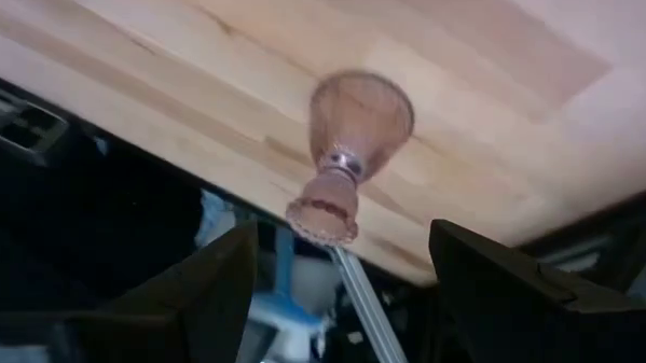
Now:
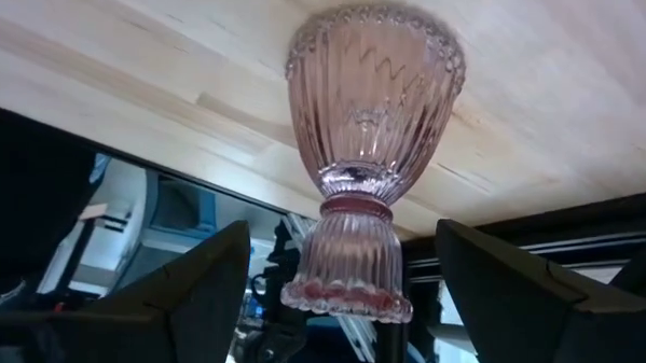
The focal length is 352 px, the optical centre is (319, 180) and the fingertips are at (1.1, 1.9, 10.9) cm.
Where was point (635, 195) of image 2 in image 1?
[600, 211]
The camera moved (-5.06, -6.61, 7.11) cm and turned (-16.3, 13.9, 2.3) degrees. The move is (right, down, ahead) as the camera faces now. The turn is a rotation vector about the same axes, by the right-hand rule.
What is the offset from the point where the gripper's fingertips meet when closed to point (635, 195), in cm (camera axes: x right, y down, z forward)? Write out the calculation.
Match in image 1: (600, 211)
Lens distortion: small
Without the rotation = (600, 211) rotated by (16.3, -13.9, -2.3) degrees = (483, 104)
Parallax in x = 483 − 635 = -152 px
Pixels from centre = 483 − 319 = 164 px
Depth = (focal length × move right − pixels from centre × move ahead) / parallax = (352 × (-5.06) − 164 × 7.11) / (-152) = (-1781.12 − 1166.04) / (-152) = -2947.16 / (-152) = 19.4 cm
Right of the camera ≈ 17.7 cm
Down from the camera ≈ 0.8 cm
From the fingertips = (right, down, depth) − fingertips = (17.7, 0.8, 19.4) − (1.1, 1.9, 10.9) = (16.6, -1.1, 8.5) cm
Between the fingers? no
